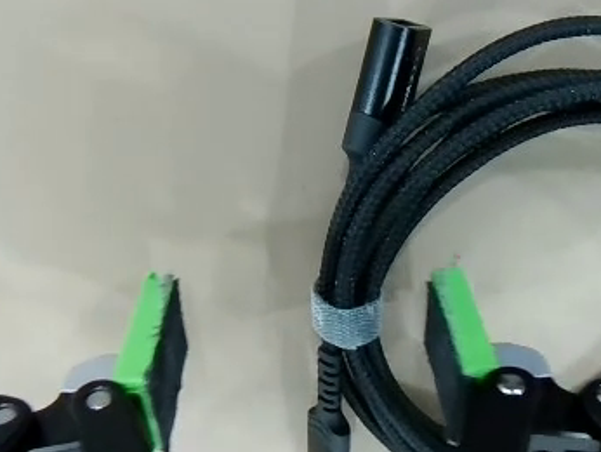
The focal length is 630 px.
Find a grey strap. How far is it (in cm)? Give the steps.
Pixel: (348, 320)
Endpoints: (313, 320), (380, 325)
Apparent span = √((380 − 313)² + (325 − 320)²) = 67 px
Real span ≈ 1.6 cm
Distance from the camera = focal length × real span ÷ apparent span = 630 × 1.6 ÷ 67 = 15.0 cm
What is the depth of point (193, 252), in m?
0.16
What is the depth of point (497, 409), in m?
0.09
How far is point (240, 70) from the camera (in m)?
0.15
